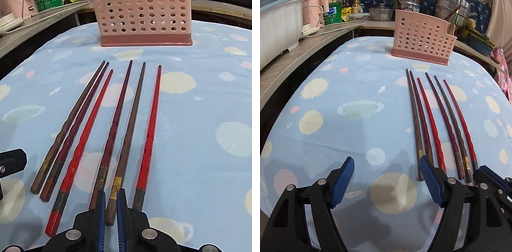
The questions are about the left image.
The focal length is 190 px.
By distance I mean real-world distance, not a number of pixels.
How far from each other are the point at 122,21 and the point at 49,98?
8.16 inches

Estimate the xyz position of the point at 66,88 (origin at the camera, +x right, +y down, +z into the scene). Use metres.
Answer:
(-0.088, -0.058, 0.280)

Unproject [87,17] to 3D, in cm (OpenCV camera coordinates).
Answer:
(-15.0, -46.4, 72.7)

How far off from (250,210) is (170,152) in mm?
89

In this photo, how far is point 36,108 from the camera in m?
0.25

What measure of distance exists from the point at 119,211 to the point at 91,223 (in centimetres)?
1.6

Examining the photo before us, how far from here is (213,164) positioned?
15.7 cm

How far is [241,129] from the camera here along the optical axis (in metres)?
0.18

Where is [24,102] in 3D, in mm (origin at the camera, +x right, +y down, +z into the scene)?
(-155, -40, 272)

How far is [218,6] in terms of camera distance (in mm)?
556

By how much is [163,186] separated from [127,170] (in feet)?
0.11

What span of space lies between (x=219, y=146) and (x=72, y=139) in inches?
5.79

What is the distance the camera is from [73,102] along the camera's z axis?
24.9cm

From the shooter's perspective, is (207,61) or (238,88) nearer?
(238,88)

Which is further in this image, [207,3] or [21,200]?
[207,3]

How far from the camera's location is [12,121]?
24.2cm

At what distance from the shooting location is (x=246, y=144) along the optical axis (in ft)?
0.54

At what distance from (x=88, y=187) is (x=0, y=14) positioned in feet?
2.65

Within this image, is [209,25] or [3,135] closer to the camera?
[3,135]

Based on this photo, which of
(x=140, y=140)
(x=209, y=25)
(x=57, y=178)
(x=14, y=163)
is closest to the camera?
(x=14, y=163)

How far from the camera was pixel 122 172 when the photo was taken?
160 millimetres

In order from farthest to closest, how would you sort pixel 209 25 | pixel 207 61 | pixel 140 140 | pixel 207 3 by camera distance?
pixel 207 3, pixel 209 25, pixel 207 61, pixel 140 140

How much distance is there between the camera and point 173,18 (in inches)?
12.43
